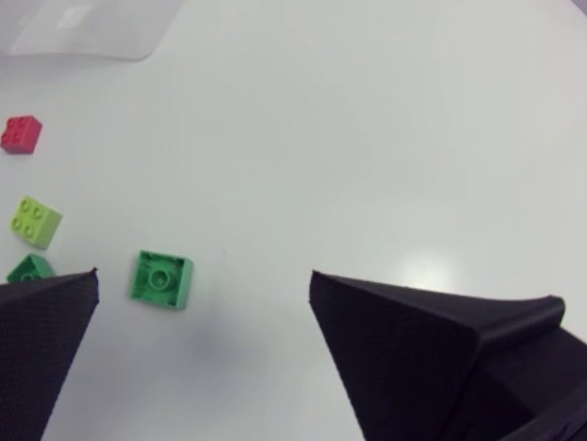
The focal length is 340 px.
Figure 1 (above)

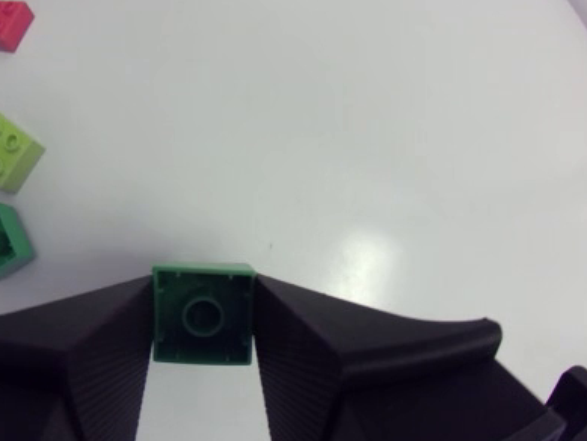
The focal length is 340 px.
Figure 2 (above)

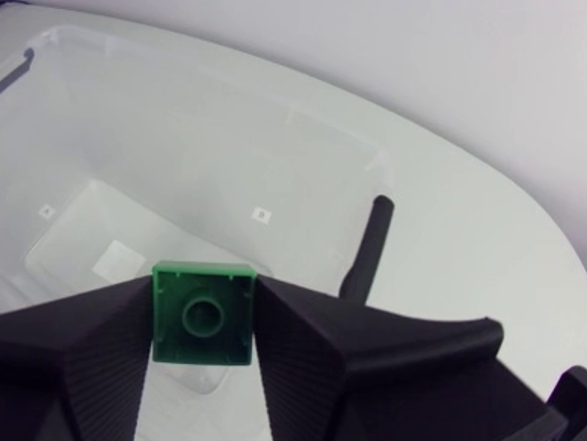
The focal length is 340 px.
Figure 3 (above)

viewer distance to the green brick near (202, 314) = 9.8 centimeters
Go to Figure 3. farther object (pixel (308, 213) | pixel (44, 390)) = Pixel (308, 213)
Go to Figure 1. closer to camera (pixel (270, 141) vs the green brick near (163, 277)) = The green brick near (163, 277)
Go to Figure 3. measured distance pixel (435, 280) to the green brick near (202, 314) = 34.5 centimeters
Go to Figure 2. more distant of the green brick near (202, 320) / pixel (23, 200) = Pixel (23, 200)
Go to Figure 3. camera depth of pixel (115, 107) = 23.9 centimeters
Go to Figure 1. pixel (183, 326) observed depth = 20.7 centimeters
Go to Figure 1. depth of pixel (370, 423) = 7.4 centimeters
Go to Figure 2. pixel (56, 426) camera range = 3.1 centimeters
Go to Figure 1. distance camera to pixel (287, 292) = 21.7 centimeters
